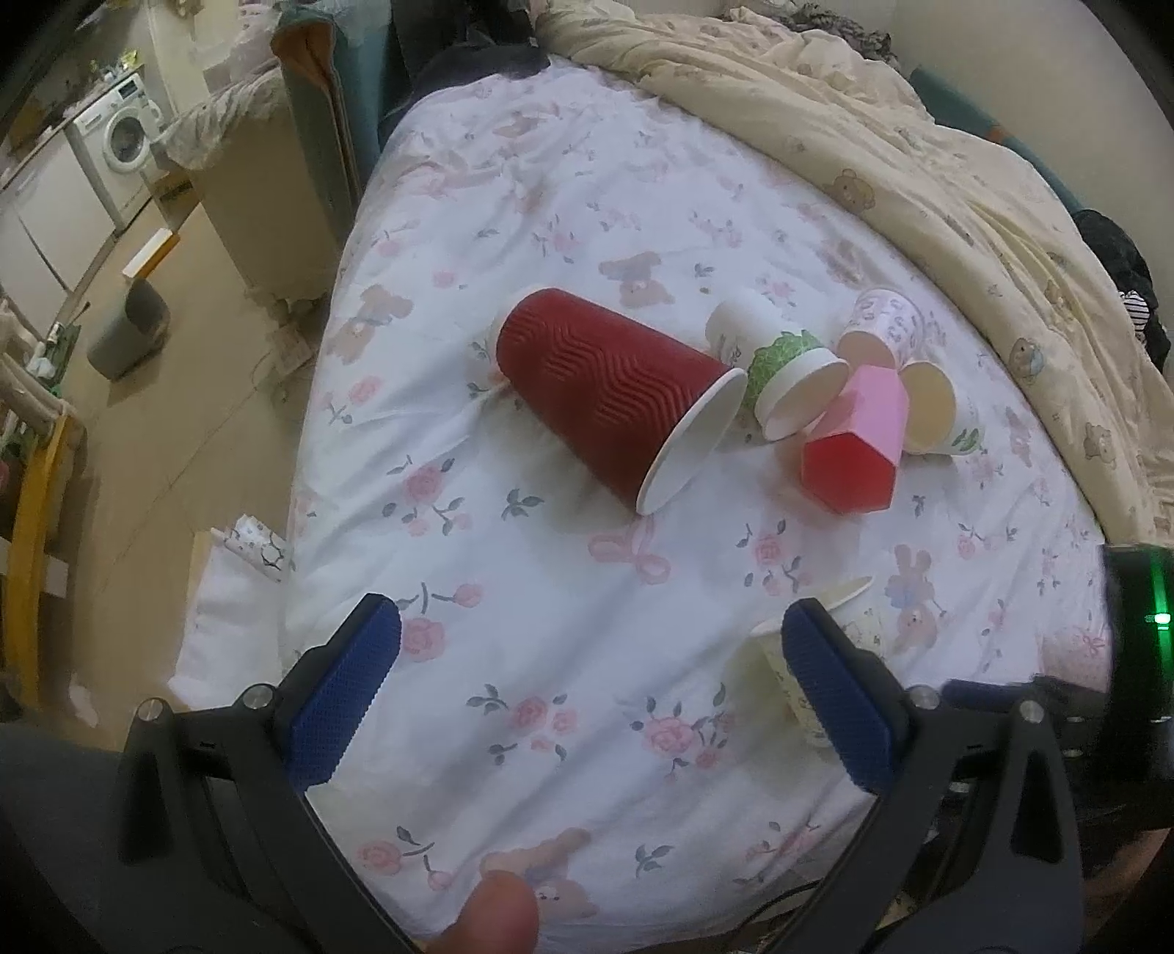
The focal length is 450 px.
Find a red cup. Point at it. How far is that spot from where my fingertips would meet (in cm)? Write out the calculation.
Where the fingertips would meet: at (588, 588), depth ≈ 13.1 cm
Red cup: at (637, 402), depth ≈ 19.4 cm
Forward = object depth − fingertip depth = 19.4 − 13.1 = 6.3 cm
Right of the fingertips ≈ 2.1 cm
Down from the fingertips ≈ -6.4 cm
Distance = √(forward² + right² + down²) = √(6.3² + 2.1² + (-6.4)²) = 9.2 cm
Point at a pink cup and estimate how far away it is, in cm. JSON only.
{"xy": [853, 445], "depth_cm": 22.7}
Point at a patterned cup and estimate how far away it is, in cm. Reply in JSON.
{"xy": [886, 329], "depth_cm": 27.3}
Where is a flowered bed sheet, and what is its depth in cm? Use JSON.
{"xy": [577, 720], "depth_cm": 19.0}
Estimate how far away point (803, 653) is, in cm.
9.5
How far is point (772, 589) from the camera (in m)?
0.241
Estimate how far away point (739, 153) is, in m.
0.454
